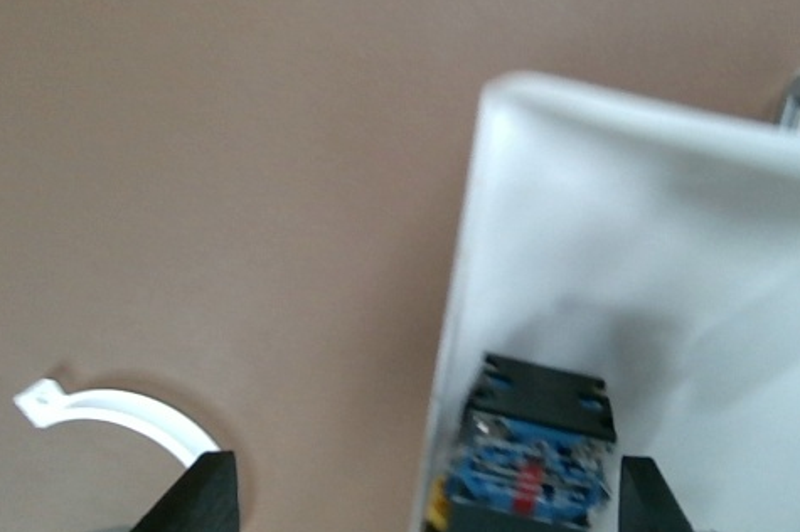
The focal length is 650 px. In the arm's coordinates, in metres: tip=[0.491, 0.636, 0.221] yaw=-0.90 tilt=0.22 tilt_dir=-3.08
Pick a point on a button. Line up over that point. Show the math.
Button: pixel (522, 475)
Where the gripper would land: (451, 411)
Error right in the picture ≈ 0.023 m
Error up in the picture ≈ 0.001 m
Picture right, in the arm's axes = (cos(yaw), sin(yaw)) = (cos(-0.90), sin(-0.90)) = (0.622, -0.783)
Picture up, in the arm's axes = (-sin(yaw), cos(yaw)) = (0.783, 0.622)
Move = error right × picture right + error up × picture up = 0.023 × (0.622, -0.783) + 0.001 × (0.783, 0.622) = (0.015, -0.017) m
New position = tip + move = (0.491, 0.636) + (0.015, -0.017) = (0.506, 0.619) m
Length of the move = √(0.015² + (-0.017)²) = 0.023 m
Lined up to begin with (within 0.02 m)? 0.023 ≥ 0.02, so no
